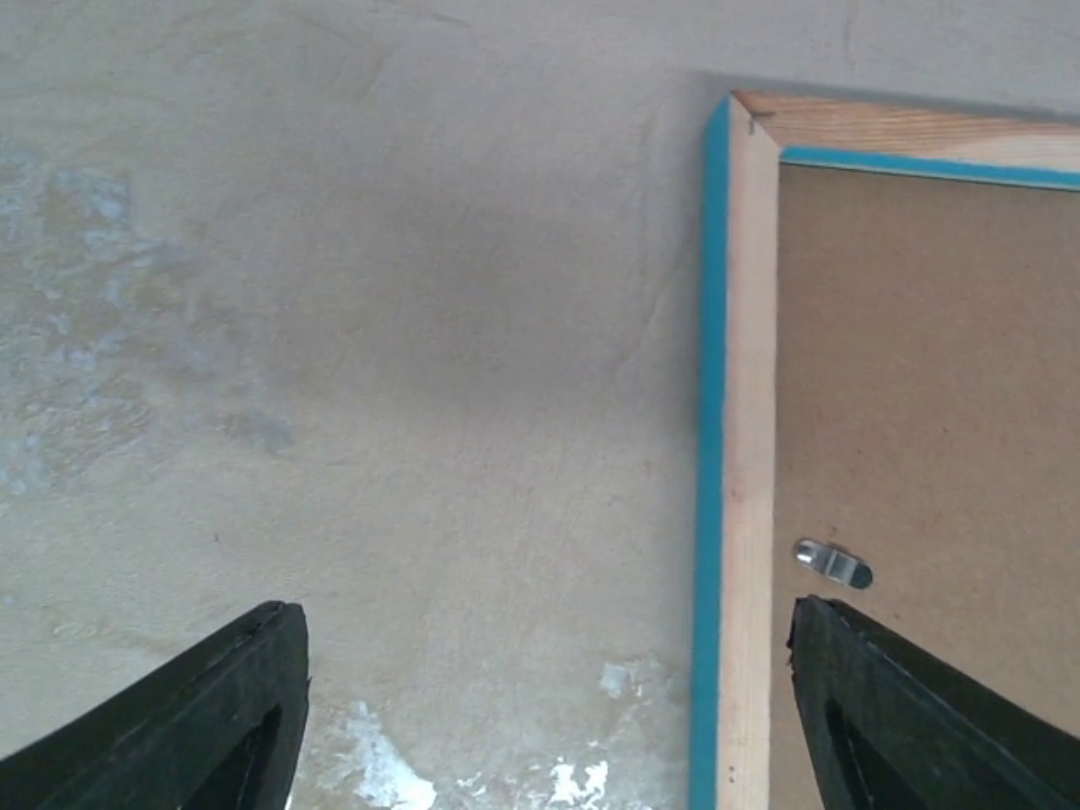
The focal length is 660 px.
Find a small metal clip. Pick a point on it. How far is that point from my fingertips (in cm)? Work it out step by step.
Where the fingertips would meet: pixel (551, 640), depth: about 9.5 cm
Small metal clip: pixel (822, 557), depth: about 19.4 cm
Forward = object depth - fingertip depth = 19.4 - 9.5 = 9.9 cm
Right of the fingertips: about 8.1 cm
Down from the fingertips: about 1.1 cm
Straight-line distance = sqrt(forward^2 + right^2 + down^2) = sqrt(9.9^2 + 8.1^2 + 1.1^2) = 12.8 cm
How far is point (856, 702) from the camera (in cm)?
7.6
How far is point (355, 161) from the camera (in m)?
0.190
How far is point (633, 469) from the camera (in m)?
0.192
